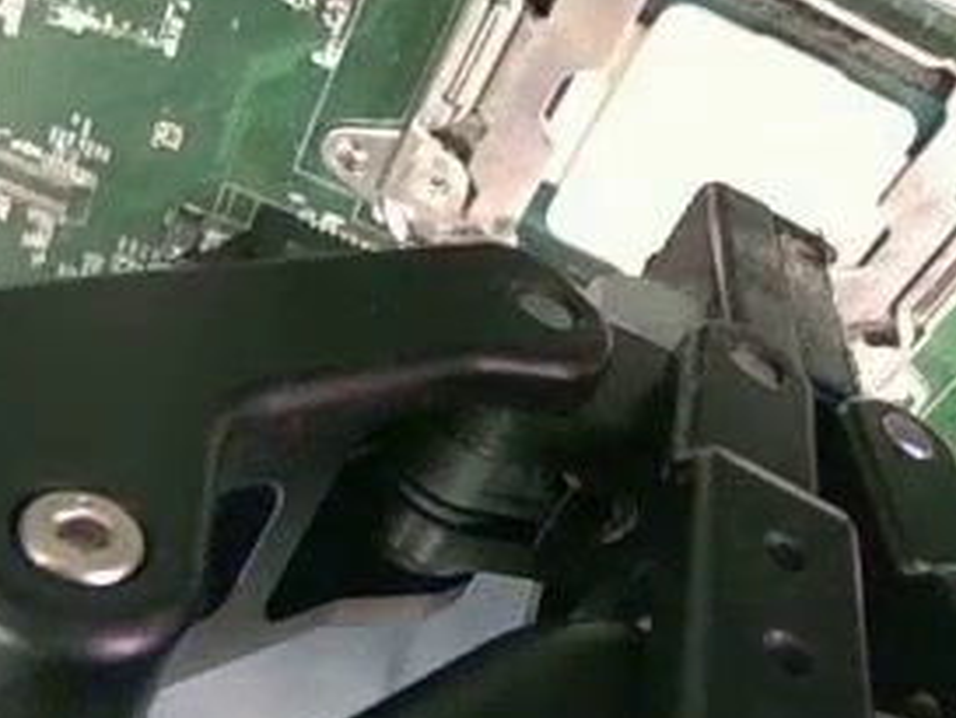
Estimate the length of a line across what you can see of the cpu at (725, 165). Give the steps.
True size: about 4.3 cm
Endpoints: (601, 107), (870, 234)
Size in the image = sqrt((870 - 601)^2 + (234 - 107)^2) = 297 px
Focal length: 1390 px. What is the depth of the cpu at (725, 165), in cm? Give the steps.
Depth = focal length * true size / size in the image = 1390 * 4.3 / 297 = 20.1 cm
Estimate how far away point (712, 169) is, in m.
0.194
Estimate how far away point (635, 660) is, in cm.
8.6
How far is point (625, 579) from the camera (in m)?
0.098
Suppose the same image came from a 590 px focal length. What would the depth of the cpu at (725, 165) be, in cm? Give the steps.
Depth = focal length * true size / size in the image = 590 * 4.3 / 297 = 8.5 cm
